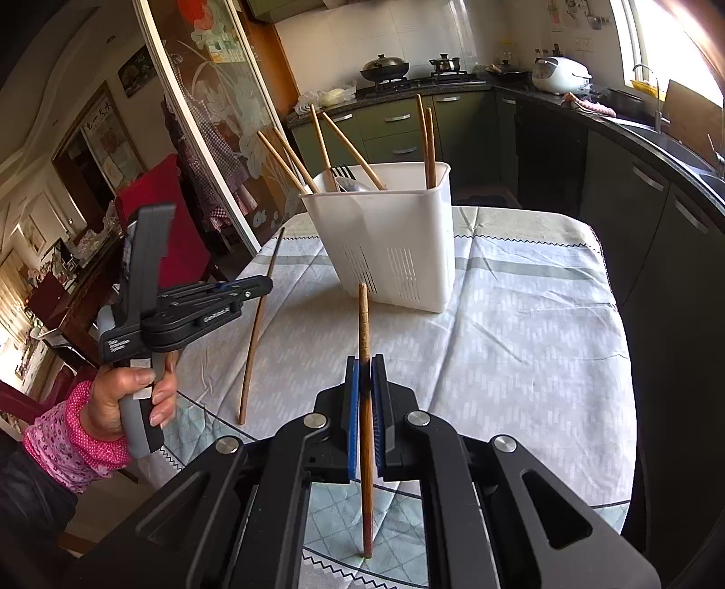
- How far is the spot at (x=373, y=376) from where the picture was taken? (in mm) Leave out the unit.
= 107
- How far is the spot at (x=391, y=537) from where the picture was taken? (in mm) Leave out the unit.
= 167
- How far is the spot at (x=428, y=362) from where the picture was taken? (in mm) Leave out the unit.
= 275
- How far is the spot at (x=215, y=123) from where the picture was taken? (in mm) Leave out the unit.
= 794
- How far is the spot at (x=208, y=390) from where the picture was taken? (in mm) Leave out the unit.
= 323
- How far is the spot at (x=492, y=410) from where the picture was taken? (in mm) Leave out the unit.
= 219
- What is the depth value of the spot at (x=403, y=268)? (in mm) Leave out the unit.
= 276
